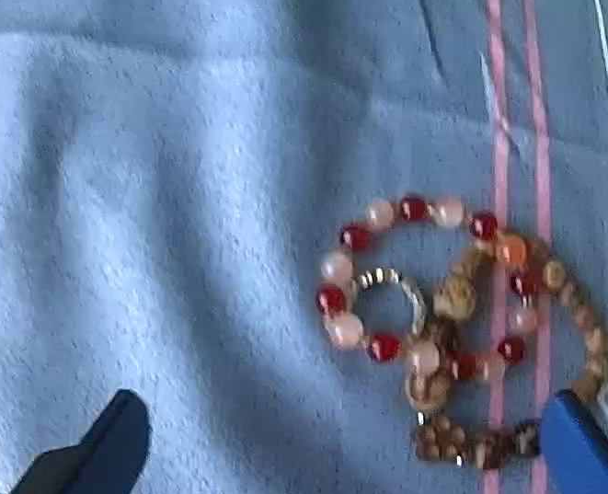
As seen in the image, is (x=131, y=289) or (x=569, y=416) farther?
(x=131, y=289)

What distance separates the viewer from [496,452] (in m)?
0.13

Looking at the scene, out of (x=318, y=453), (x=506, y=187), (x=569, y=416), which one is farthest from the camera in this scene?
(x=506, y=187)

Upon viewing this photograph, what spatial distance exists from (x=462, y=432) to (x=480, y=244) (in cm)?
5.0

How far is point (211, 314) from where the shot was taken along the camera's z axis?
0.14 m

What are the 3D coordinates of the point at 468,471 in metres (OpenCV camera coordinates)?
(0.043, 0.060, 0.137)

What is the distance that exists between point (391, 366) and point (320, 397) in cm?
2.0

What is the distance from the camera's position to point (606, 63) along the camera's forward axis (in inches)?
6.94

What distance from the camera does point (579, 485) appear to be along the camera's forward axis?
0.291ft

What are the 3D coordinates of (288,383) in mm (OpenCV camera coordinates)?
(-4, 34, 140)

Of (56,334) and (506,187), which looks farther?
(506,187)

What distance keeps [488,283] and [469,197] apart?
2.6 cm

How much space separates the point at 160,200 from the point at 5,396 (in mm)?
68

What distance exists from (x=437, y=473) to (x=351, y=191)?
8.0 centimetres

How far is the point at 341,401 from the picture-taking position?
14.0 cm

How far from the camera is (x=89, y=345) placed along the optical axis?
138 mm

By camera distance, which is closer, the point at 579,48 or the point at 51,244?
the point at 51,244

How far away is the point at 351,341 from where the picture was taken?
0.441 ft

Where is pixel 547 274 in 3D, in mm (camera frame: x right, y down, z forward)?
(67, 8, 146)

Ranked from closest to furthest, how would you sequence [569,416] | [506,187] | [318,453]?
[569,416]
[318,453]
[506,187]

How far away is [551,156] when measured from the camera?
16.3 centimetres

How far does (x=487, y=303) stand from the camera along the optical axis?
14.7 cm
